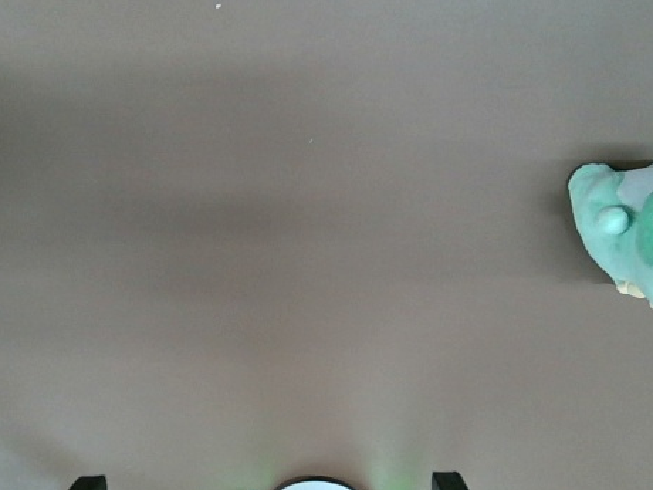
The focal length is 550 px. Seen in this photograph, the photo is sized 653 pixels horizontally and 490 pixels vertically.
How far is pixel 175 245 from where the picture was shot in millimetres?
560

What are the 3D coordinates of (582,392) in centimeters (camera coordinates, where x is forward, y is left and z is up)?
(62.1, -29.1, -16.8)

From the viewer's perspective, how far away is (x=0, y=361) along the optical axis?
62.6 cm

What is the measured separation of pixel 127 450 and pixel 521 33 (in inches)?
25.20

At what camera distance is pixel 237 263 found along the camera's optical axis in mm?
567

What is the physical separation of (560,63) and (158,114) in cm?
35.6

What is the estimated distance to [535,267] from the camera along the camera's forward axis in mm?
561

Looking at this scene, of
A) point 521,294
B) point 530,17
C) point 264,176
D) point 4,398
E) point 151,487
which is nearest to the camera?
point 530,17

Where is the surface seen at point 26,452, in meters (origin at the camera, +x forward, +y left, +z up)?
(0.685, 0.394, -0.272)

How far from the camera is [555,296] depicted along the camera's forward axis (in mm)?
573

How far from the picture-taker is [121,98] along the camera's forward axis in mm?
503

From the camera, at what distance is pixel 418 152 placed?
51.7 cm

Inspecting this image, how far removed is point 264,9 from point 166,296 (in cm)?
30.1

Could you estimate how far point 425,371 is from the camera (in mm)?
615

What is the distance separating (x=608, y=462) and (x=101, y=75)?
70.8 centimetres

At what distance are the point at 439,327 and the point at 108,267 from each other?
1.176 ft

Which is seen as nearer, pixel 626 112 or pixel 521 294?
pixel 626 112

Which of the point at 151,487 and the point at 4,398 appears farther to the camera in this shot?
the point at 151,487

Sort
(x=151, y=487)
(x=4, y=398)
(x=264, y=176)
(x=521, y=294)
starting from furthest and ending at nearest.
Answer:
(x=151, y=487)
(x=4, y=398)
(x=521, y=294)
(x=264, y=176)

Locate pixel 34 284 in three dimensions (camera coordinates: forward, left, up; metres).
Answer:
(0.583, 0.318, -0.043)

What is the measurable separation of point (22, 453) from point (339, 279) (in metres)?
0.492

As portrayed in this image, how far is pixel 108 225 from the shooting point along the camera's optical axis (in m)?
0.553
